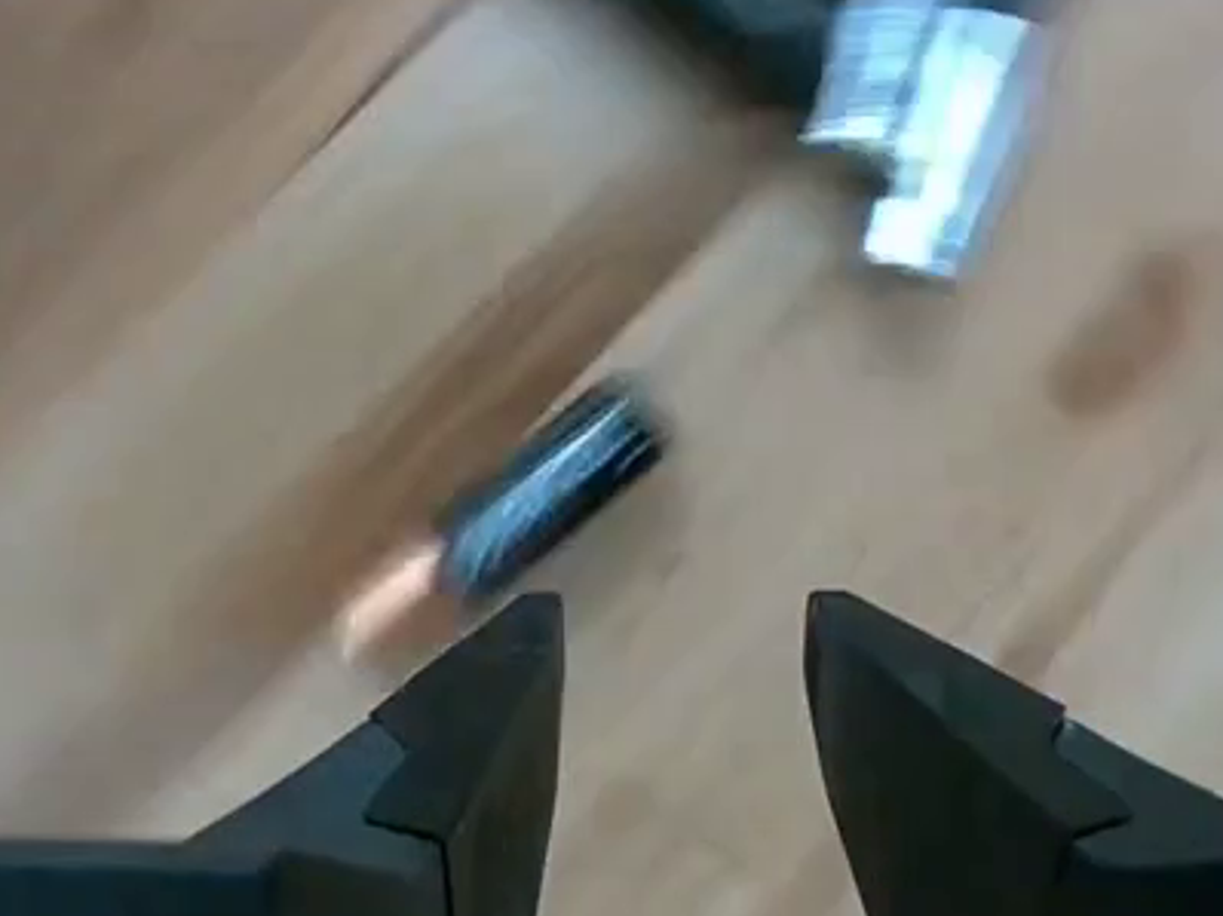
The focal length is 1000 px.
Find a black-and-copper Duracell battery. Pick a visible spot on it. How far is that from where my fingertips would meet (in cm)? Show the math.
Where the fingertips would meet: pixel (699, 641), depth ≈ 11.0 cm
Black-and-copper Duracell battery: pixel (583, 458), depth ≈ 13.3 cm
Forward = object depth − fingertip depth = 13.3 − 11.0 = 2.3 cm
Right of the fingertips ≈ -1.3 cm
Down from the fingertips ≈ -2.0 cm
Straight-line distance = √(forward² + right² + down²) = √(2.3² + (-1.3)² + (-2.0)²) = 3.3 cm
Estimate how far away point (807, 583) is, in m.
0.15
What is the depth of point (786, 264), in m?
0.14
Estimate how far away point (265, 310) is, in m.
0.12
